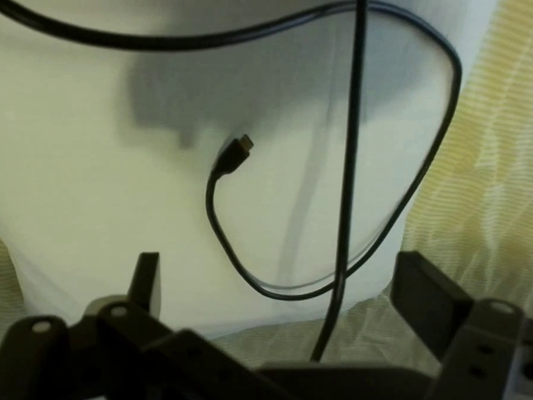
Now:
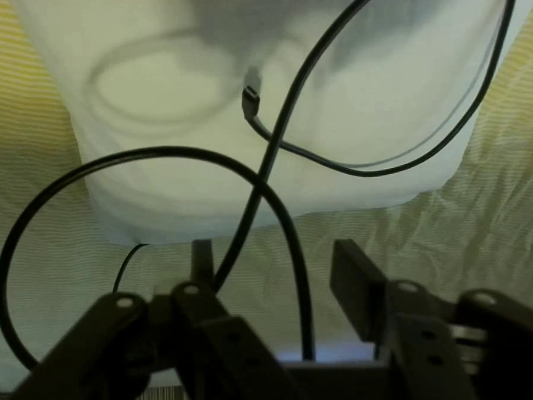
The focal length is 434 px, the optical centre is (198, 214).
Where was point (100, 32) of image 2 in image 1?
[28, 184]
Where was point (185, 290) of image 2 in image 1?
on the gripper
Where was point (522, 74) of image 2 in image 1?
[441, 187]
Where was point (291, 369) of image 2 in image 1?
on the gripper
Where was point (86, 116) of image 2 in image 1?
[17, 252]
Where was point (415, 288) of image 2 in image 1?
on the gripper
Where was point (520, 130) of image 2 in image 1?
[447, 234]
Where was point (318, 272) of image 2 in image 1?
hidden
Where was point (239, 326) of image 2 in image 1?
on the gripper
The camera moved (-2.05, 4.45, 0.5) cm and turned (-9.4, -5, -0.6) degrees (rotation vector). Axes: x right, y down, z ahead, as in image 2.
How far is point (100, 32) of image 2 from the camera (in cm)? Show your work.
Match in image 1: (28, 184)
Lens distortion: small
With the camera's turn undone = (28, 184) rotated by (9.4, 5, 0.6) degrees = (67, 111)
Shift in y = 111 − 32 = 79 px
Pixels from centre = 111 − 214 = -103 px
Depth = (focal length × move down − pixels from centre × move ahead) / shift = (434 × 4.45 − (-103) × 0.5) / 79 = (1931.3 − (-51.5)) / 79 = 1982.8 / 79 = 25.1 cm
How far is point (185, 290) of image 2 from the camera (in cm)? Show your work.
Match in image 1: it moves with the camera, so can't triangulate
Depth ≈ 12.5 cm
